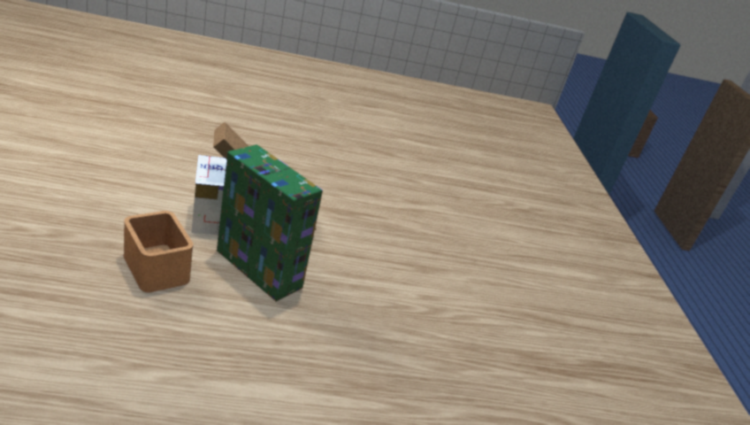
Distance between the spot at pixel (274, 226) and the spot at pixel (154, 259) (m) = 0.12
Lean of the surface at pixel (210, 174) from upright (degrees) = 90
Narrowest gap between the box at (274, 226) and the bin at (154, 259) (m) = 0.04
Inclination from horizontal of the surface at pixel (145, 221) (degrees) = 90
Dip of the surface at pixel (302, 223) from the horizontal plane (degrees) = 90
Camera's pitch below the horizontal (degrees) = 32
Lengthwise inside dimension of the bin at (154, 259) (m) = 0.06
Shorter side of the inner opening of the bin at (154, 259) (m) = 0.04
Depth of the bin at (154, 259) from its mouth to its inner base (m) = 0.04
